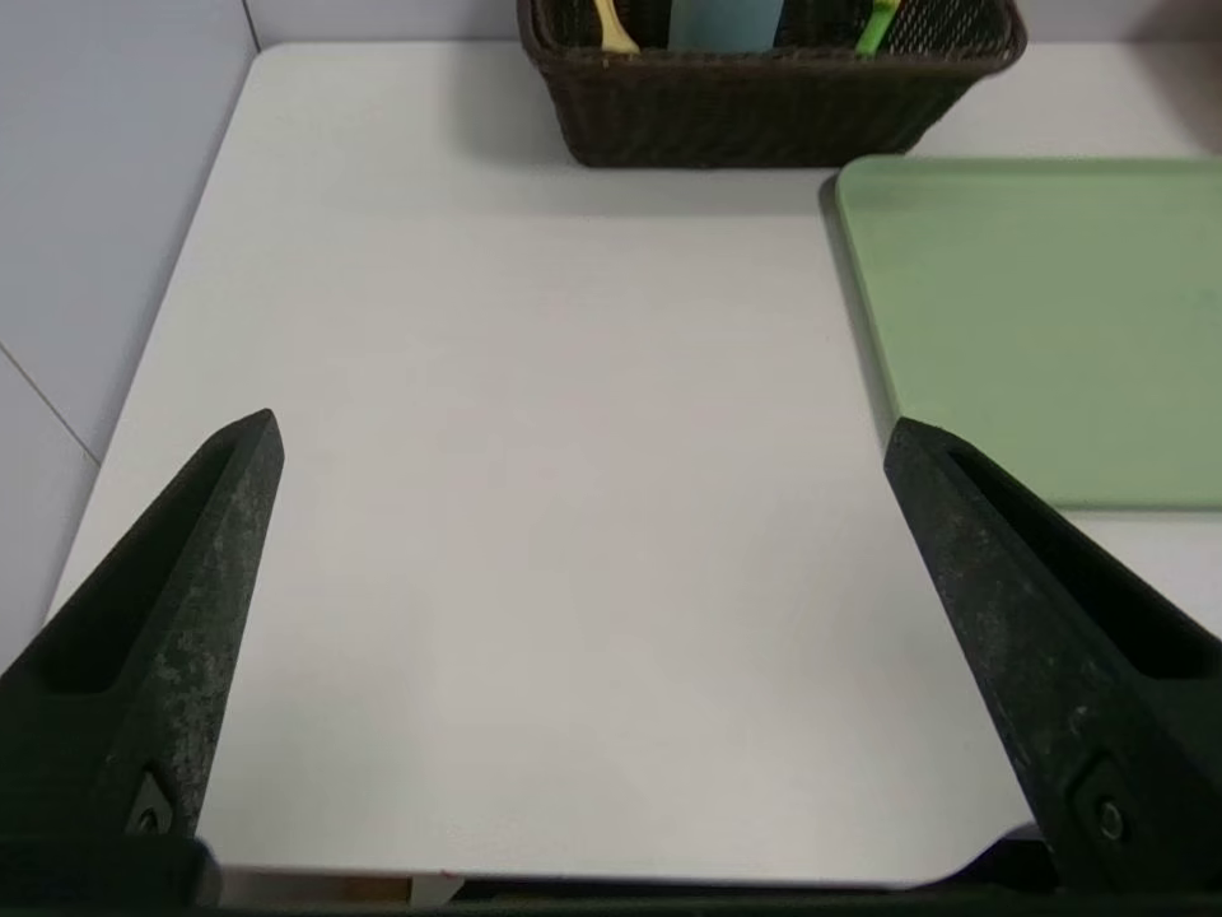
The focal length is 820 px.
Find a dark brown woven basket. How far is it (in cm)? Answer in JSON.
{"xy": [770, 107], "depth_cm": 49.8}
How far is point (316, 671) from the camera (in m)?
0.373
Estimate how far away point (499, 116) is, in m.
0.603
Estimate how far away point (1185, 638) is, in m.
0.078
